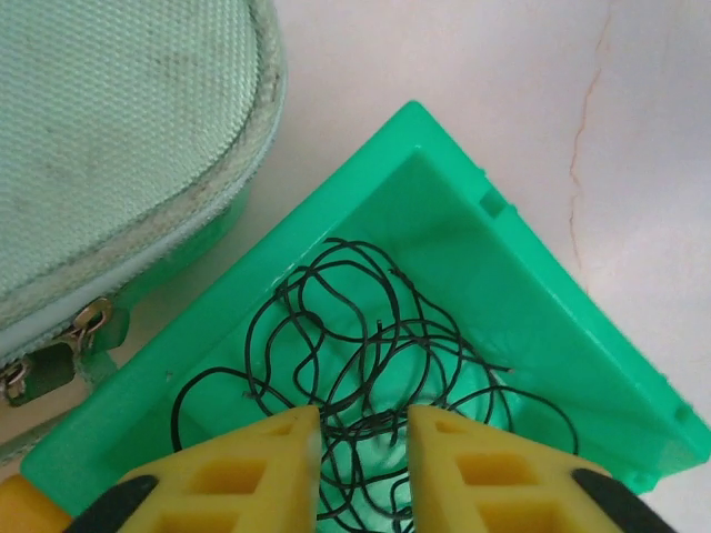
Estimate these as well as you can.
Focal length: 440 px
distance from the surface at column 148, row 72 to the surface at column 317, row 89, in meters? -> 0.114
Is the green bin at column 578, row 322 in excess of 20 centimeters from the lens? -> no
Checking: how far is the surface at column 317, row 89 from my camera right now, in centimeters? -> 18.7
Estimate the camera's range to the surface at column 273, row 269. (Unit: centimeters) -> 9.9
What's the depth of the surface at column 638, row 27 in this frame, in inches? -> 9.6
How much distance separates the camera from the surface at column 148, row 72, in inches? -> 3.2
